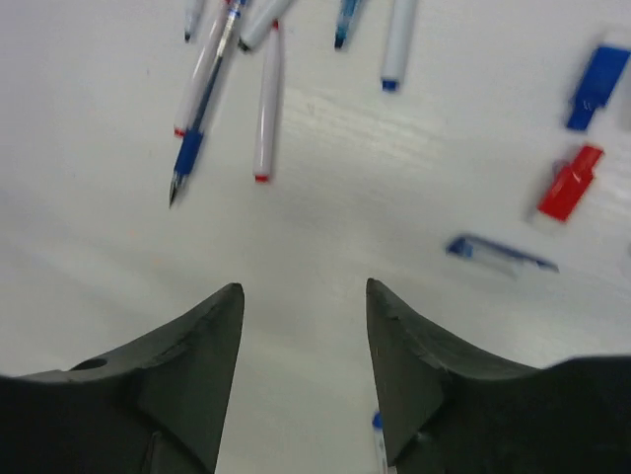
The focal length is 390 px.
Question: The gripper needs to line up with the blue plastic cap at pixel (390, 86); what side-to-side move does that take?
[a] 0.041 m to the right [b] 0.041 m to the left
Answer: [a]

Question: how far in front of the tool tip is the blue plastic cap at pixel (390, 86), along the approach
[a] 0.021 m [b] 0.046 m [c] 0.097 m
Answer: [c]

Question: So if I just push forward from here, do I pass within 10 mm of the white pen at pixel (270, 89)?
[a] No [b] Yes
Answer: [a]

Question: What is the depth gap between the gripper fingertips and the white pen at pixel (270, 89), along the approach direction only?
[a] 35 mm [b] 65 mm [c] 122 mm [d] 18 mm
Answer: [c]

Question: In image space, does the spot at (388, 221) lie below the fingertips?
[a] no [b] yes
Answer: [a]

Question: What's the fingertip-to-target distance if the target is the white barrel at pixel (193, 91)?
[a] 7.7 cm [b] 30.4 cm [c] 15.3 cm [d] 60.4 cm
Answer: [c]

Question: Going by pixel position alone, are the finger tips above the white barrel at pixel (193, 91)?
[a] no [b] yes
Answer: [a]

